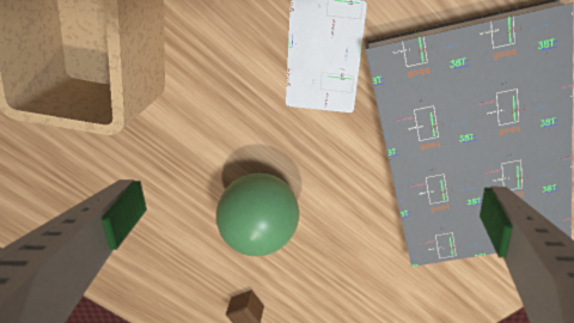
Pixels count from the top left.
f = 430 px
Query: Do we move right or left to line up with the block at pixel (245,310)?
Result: Left.
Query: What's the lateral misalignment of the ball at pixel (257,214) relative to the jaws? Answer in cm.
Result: Left: 5.7 cm.
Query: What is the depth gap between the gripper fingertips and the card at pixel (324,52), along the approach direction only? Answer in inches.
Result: 8.4 in.
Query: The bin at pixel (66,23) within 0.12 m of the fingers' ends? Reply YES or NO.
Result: NO.
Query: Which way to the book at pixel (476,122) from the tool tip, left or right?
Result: Right.
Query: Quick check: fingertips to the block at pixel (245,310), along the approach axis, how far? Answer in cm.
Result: 19.6 cm.
